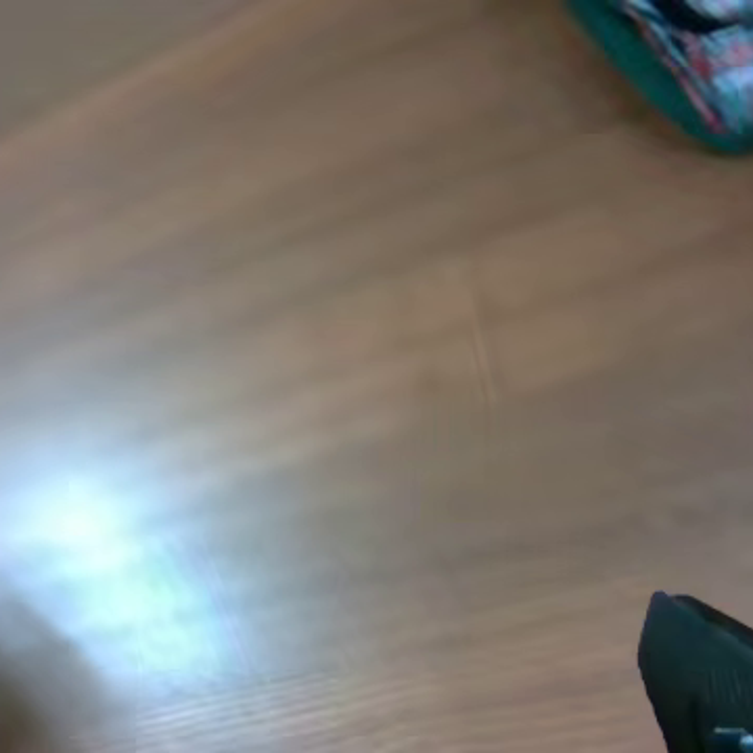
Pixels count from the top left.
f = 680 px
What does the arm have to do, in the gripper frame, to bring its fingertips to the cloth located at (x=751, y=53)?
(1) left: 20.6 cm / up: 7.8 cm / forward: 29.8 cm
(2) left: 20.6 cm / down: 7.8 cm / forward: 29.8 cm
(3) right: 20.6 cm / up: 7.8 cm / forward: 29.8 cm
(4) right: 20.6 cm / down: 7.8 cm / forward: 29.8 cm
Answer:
3
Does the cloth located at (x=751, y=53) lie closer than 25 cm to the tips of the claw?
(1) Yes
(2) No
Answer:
2
